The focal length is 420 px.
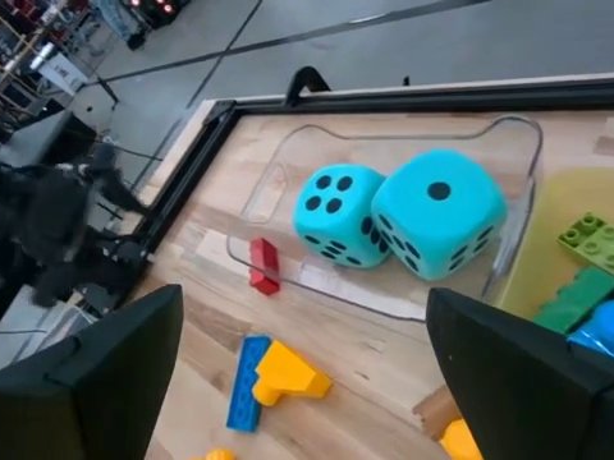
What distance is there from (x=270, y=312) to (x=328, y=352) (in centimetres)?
9.6

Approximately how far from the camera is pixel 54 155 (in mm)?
979

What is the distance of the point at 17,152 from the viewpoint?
1064 mm

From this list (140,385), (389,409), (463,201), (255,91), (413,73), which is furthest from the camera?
(255,91)

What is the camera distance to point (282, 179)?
0.603m

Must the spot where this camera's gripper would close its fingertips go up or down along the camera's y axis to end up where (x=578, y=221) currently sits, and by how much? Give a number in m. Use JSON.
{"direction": "up", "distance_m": 0.025}

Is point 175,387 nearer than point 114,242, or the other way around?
point 175,387

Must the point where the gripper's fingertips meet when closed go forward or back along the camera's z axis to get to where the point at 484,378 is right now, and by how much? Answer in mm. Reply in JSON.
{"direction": "back", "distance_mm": 23}

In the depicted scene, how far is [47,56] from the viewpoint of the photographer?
472.7cm

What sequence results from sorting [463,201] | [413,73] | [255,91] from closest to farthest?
[463,201]
[413,73]
[255,91]

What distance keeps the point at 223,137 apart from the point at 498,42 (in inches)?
58.24

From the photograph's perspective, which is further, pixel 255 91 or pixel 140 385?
pixel 255 91

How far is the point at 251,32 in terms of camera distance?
3.151m

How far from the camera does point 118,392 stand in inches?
2.70

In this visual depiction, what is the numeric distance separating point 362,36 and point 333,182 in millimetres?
2156

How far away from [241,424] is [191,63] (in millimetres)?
3663

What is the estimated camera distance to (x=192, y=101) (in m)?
3.095

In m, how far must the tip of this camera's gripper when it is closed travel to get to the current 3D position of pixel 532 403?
0.053

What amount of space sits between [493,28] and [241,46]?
75.31 inches

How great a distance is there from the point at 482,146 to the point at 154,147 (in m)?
2.972

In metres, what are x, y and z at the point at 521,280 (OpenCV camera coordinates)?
(0.173, 0.041, 0.355)

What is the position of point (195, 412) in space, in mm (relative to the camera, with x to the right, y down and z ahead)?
(-129, 210, 466)

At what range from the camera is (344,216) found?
381 mm

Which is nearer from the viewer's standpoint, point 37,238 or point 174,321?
point 174,321

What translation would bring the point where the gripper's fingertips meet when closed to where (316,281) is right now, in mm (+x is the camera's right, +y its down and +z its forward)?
(10, 39, 362)

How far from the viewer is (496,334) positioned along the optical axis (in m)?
0.082

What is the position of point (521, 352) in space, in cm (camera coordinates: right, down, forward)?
(3.7, 2.1, 7.6)
